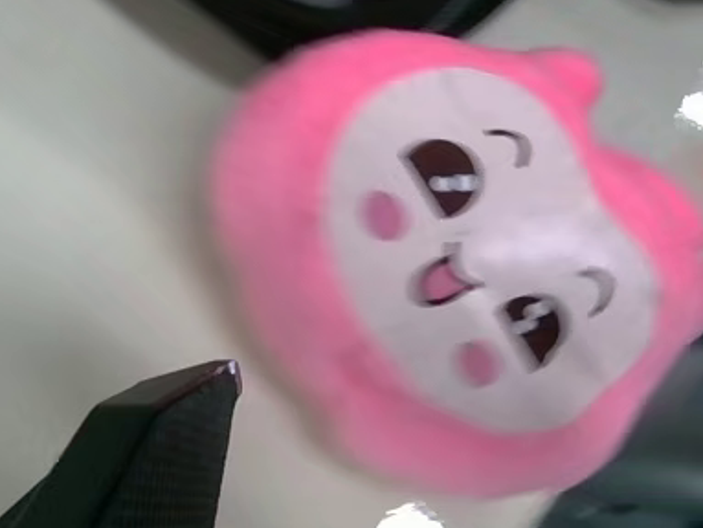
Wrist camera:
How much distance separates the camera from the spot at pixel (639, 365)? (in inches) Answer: 5.9 inches
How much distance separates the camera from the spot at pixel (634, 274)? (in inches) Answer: 6.1 inches
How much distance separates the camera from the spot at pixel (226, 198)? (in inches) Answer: 6.0 inches
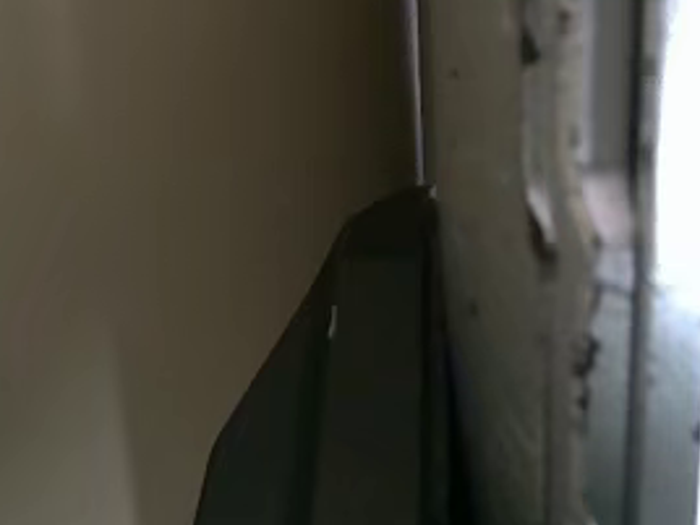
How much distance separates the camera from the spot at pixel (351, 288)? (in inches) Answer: 2.9 inches
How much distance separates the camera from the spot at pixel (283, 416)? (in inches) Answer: 2.7 inches
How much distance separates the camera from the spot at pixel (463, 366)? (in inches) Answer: 2.6 inches
